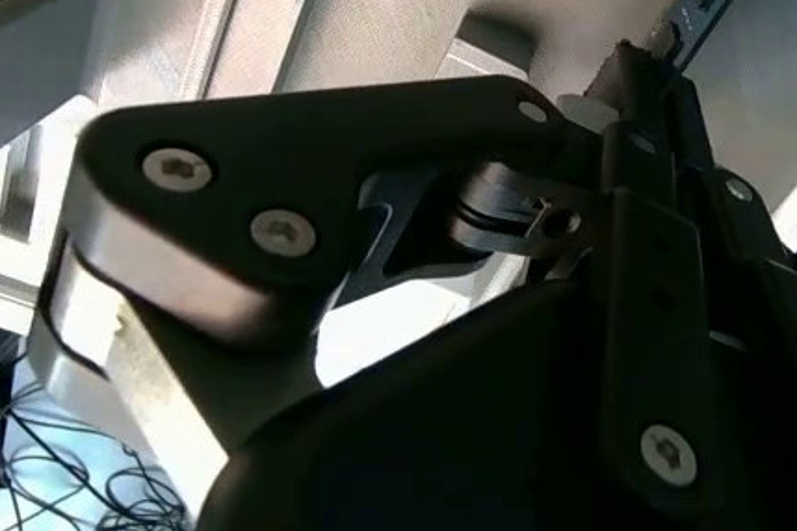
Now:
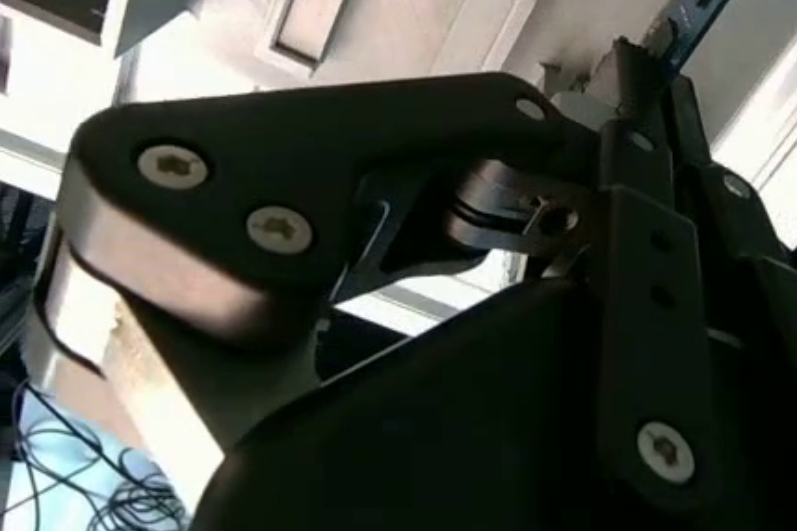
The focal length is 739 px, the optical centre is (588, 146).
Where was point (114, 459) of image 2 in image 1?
[99, 487]
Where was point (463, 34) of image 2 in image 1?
hidden
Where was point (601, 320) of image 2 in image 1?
on the gripper
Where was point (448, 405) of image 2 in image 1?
on the gripper
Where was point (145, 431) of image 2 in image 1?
on the gripper
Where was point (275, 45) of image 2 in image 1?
hidden
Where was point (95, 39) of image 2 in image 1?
out of view
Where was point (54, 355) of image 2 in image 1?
on the gripper
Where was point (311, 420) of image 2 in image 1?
on the gripper
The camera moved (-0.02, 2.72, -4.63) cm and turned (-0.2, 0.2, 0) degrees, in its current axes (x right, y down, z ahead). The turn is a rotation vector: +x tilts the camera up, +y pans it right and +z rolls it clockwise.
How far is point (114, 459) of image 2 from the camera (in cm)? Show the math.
Same point in image 1: (99, 487)
Lens distortion: too large to triangulate
Depth ≈ 142.5 cm
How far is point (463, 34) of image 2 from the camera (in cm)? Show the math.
Same point in image 1: hidden, so can't triangulate
Depth ≈ 21.2 cm
